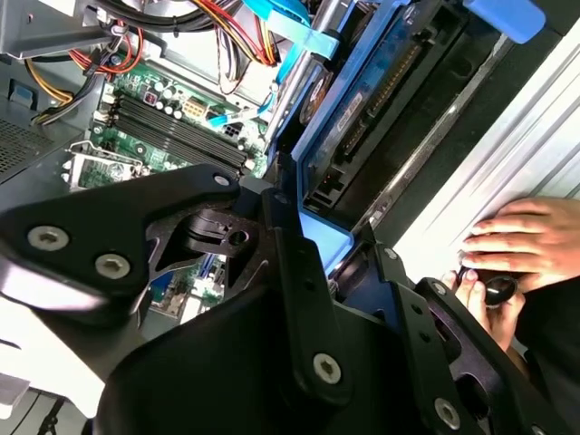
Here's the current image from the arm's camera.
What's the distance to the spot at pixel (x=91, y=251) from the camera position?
That's 2.6 in.
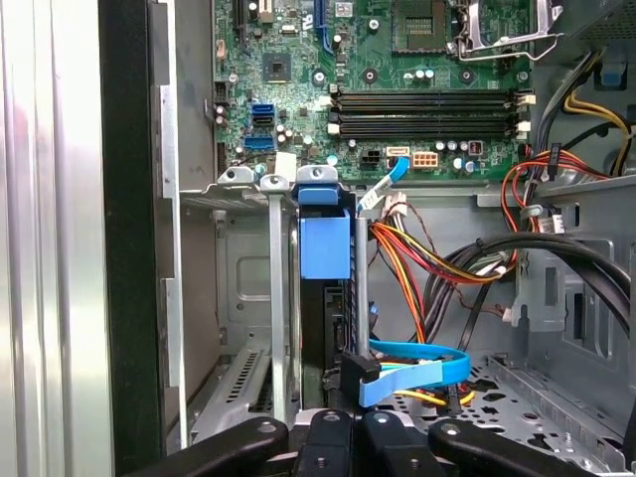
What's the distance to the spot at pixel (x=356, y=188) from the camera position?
That's 12.9 in.
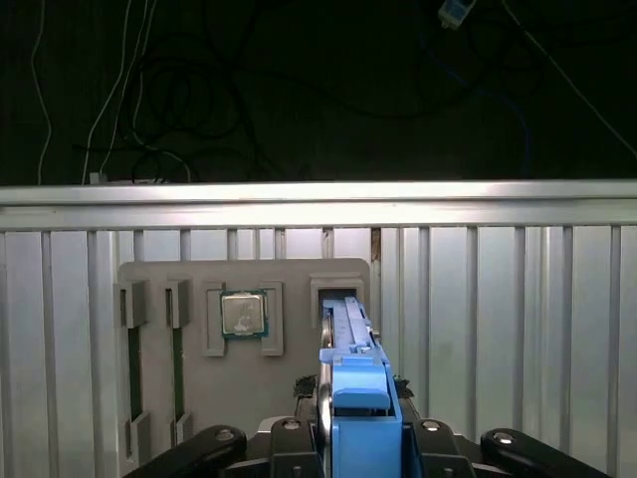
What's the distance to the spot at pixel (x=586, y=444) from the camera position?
That's 12.9 in.
